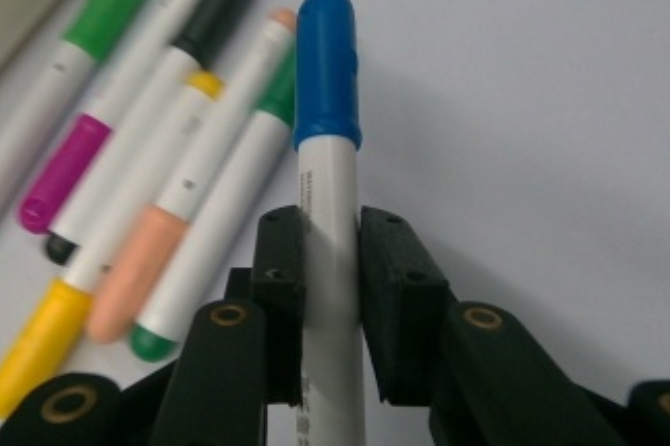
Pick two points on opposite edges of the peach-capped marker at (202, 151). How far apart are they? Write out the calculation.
True span ≈ 13.5 cm
Edge pixels: (95, 341), (284, 9)
Apparent span = √((284 − 95)² + (341 − 9)²) = 382 px
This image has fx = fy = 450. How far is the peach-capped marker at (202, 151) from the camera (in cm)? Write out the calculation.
Distance = focal length × true span / apparent span = 450 × 13.5 / 382 = 15.9 cm
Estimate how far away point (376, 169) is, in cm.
15.7
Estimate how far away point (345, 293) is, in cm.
9.0
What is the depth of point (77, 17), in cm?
18.7
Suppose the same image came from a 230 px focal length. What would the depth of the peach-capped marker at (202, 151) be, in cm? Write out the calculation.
Distance = focal length × true span / apparent span = 230 × 13.5 / 382 = 8.1 cm
